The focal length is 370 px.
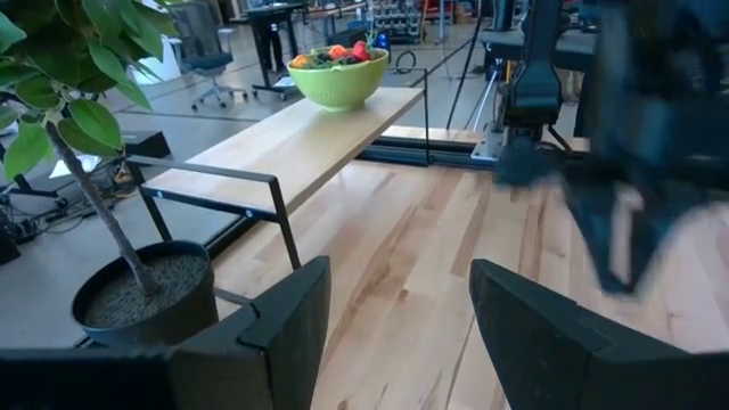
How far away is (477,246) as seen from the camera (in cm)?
48.5

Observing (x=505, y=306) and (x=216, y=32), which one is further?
(x=216, y=32)

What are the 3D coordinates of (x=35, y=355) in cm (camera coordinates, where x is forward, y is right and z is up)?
(3.5, -3.2, -1.4)

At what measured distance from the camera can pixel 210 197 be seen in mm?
367

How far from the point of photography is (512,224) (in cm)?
51.6

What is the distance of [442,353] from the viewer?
355 mm

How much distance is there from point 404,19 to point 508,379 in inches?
191.07

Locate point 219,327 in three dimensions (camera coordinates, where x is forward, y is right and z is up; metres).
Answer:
(0.065, -0.026, -0.021)

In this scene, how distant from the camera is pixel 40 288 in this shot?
1.873 meters

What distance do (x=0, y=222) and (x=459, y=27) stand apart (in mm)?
4642

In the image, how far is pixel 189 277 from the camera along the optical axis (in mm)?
361

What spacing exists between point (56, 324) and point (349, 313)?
190.4cm

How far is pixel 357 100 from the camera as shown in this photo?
537mm

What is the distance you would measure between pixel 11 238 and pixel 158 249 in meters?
2.572

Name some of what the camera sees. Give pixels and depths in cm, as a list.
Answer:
- raised shelf (285, 144): 46.8 cm

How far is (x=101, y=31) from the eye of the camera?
0.194 meters

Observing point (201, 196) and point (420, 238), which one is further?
point (420, 238)

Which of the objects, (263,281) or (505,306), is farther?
(263,281)
